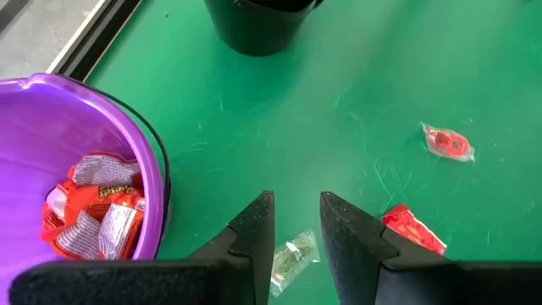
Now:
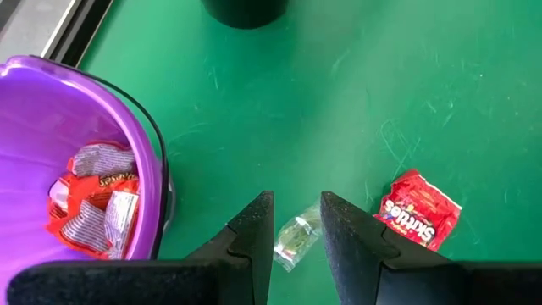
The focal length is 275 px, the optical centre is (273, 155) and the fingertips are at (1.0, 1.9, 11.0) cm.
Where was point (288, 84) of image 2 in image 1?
[289, 113]
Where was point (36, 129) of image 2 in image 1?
[40, 135]
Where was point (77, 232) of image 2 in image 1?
[71, 242]
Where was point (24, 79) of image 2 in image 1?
[43, 94]
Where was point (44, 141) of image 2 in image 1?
[46, 148]
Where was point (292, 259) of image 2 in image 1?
[280, 284]
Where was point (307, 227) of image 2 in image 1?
[297, 253]
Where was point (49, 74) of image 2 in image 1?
[70, 92]
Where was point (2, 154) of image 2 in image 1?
[3, 158]
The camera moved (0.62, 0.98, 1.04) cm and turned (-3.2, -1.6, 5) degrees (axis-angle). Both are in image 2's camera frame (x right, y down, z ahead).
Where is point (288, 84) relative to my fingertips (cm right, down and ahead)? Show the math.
Same point in image 1: (289, 113)
Lens distortion: small, but the shift is too small to rely on once the turn is undone
Depth ≈ 30.7 cm
Right of the camera = (x − centre x) × depth ÷ focal length = (288 − 273) × 30.7 ÷ 275 = 1.7 cm
Down from the camera = (y − centre y) × depth ÷ focal length = (84 − 155) × 30.7 ÷ 275 = -7.9 cm
Offset = (right, down, depth) − fingertips = (1.7, -7.9, 30.7) − (1.0, 1.9, 11.0) = (0.7, -9.8, 19.7) cm
Between the fingers? no
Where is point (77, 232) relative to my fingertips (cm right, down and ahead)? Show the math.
Same point in image 1: (71, 242)
Lens distortion: small
With the camera's turn undone = (71, 242) rotated by (3.2, 1.6, -5) degrees = (93, 240)
Disparity in x = 93 − 77 = 16 px
Pixels from centre = 93 − 273 = -180 px
Depth = (focal length × move right − pixels from centre × move ahead) ÷ disparity = (275 × 0.62 − (-180) × 1.04) ÷ 16 = (170.5 − (-187.2)) ÷ 16 = 357.7 ÷ 16 = 22.4 cm
Right of the camera ≈ -16.2 cm
Down from the camera ≈ 6.4 cm
Offset = (right, down, depth) − fingertips = (-16.2, 6.4, 22.4) − (1.0, 1.9, 11.0) = (-17.2, 4.5, 11.4) cm
Between the fingers? no
